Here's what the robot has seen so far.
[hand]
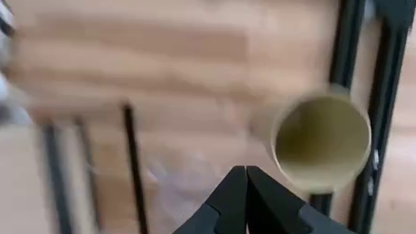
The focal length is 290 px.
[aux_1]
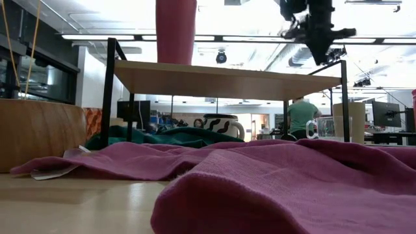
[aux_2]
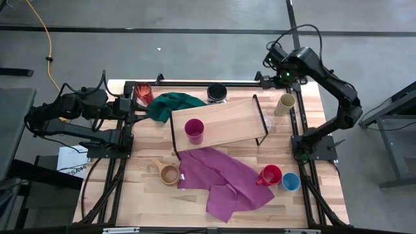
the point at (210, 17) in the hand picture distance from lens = 330 mm.
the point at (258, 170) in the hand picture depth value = 98 mm.
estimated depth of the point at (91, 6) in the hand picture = 324 mm.
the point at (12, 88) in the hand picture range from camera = 330 mm.
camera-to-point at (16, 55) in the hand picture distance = 327 mm.
